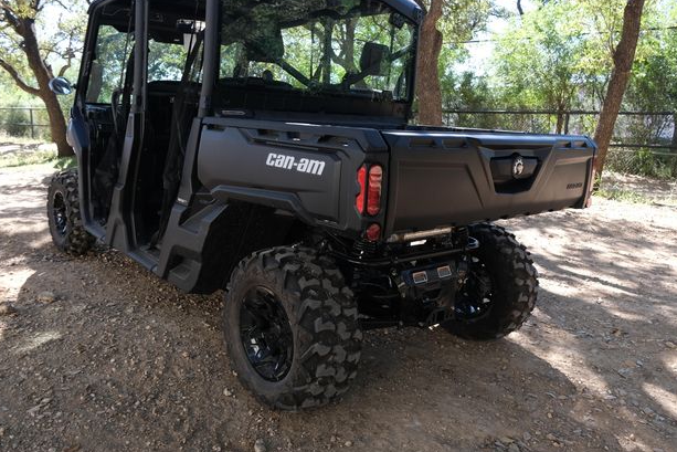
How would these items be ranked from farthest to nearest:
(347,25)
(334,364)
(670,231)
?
(670,231)
(347,25)
(334,364)

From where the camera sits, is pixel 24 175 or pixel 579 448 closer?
pixel 579 448

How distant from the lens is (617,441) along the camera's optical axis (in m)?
2.80

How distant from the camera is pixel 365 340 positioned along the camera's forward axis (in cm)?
375

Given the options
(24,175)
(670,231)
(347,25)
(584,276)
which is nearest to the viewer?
(347,25)

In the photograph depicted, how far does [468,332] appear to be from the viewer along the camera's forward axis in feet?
12.3

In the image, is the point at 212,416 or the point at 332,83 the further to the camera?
the point at 332,83

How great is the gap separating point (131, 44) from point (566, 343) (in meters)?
3.71

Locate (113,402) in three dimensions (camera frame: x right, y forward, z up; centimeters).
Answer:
(-115, 286, -90)

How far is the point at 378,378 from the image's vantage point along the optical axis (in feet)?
10.7

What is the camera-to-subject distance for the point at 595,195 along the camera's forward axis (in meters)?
10.2

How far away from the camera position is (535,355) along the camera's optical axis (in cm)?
368

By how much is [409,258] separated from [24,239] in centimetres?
463

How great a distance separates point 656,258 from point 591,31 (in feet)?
26.8

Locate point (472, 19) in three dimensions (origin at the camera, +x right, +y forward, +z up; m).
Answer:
(4.59, 19.49, 7.11)

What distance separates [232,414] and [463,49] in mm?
17119

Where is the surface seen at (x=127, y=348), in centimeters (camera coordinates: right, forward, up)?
(-129, 343, -75)

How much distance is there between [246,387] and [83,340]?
1279 mm

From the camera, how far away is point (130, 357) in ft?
10.9

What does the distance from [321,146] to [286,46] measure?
4.40ft

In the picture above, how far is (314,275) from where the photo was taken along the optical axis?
2.68m

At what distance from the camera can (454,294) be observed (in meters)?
3.17

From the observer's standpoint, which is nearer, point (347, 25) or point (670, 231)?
point (347, 25)
